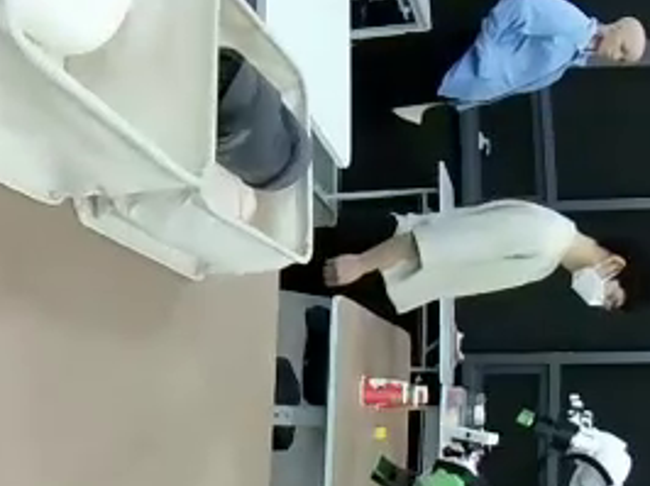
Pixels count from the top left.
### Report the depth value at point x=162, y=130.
About 65.9 centimetres from the camera.

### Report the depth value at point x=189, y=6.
About 67.7 centimetres from the camera.

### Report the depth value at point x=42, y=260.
About 65.1 centimetres from the camera.

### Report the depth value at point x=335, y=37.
About 179.4 centimetres from the camera.

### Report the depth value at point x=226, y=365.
About 103.3 centimetres from the camera.

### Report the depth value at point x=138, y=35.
About 67.9 centimetres from the camera.

